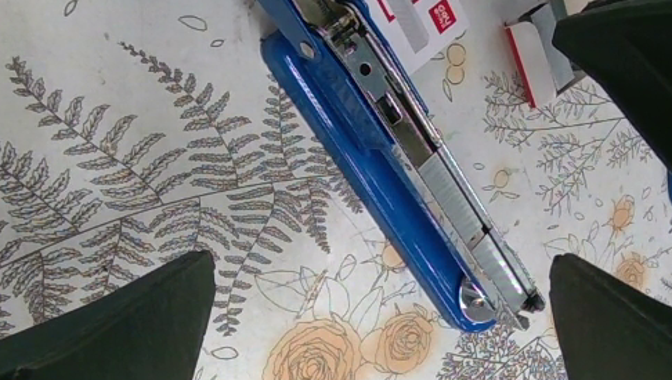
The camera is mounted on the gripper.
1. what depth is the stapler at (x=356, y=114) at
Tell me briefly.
About 19.3 centimeters from the camera.
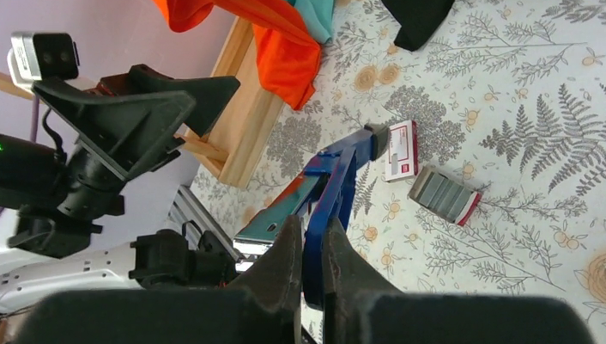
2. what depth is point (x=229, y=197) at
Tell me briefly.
About 70.6 centimeters from the camera.
